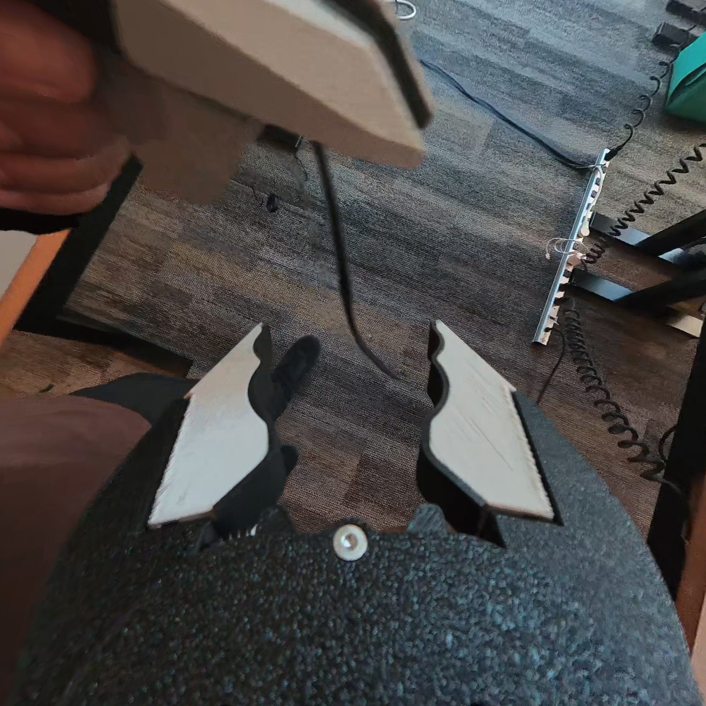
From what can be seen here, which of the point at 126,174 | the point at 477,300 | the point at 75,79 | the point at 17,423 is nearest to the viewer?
the point at 75,79

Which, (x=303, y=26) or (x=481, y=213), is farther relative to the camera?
(x=481, y=213)

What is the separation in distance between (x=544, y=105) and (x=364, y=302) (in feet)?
4.02

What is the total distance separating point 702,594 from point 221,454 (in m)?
0.72

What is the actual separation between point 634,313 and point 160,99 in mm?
1684

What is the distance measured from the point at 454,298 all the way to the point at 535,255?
1.322ft

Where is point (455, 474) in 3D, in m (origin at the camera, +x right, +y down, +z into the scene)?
(0.023, 0.028, 0.067)

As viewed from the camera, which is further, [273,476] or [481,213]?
[481,213]

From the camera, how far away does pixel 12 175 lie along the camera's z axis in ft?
0.30

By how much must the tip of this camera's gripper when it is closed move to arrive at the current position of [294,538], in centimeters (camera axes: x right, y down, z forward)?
(-1.0, 4.6, -10.1)

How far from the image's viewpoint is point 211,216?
1201 mm

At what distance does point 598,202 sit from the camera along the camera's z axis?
1283 mm

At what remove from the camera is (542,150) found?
4.270 feet

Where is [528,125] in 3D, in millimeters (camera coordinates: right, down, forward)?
(777, -1008, 1313)

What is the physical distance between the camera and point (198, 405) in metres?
0.09

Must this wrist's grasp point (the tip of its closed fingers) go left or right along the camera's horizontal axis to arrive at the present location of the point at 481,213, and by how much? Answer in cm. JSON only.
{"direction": "right", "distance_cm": 54.7}

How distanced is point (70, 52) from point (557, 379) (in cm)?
143.2

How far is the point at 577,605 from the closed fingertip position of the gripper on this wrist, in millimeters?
124

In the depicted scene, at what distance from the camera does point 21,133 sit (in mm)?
80

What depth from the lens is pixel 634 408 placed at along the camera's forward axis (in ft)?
3.88

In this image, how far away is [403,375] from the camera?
1.16m

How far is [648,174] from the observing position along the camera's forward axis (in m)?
1.31

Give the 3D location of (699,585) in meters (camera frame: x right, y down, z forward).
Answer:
(0.506, 0.340, 0.433)

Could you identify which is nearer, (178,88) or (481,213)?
(178,88)

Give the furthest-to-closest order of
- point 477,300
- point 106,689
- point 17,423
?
point 477,300, point 17,423, point 106,689

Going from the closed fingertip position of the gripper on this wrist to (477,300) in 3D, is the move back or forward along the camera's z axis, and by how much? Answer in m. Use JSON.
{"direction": "forward", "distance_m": 1.057}

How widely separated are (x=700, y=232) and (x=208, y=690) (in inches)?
67.70
